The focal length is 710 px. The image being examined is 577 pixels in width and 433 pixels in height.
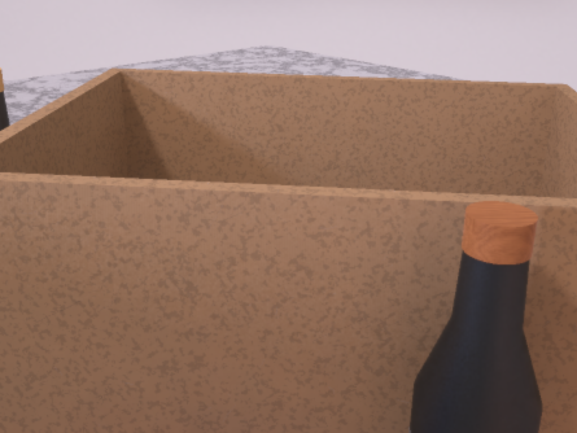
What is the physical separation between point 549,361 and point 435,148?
291mm

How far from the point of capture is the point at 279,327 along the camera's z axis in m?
0.377

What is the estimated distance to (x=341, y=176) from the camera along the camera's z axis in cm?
64.5

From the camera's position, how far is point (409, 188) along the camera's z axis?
644 millimetres

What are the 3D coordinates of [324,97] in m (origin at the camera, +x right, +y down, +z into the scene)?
(0.032, -0.104, 0.619)

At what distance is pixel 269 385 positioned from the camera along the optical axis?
0.392 m

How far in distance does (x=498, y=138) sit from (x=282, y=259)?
0.330 metres

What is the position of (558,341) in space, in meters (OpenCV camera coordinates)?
(0.139, 0.064, 0.365)

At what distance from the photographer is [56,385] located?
0.405 metres

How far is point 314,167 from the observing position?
2.115 ft

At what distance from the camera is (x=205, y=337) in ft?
1.259

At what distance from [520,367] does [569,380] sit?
0.255 feet

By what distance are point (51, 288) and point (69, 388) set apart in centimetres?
6.4

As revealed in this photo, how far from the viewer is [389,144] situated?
2.066 feet

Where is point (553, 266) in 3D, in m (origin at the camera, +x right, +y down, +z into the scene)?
(0.131, 0.025, 0.349)

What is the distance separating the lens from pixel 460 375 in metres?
0.314
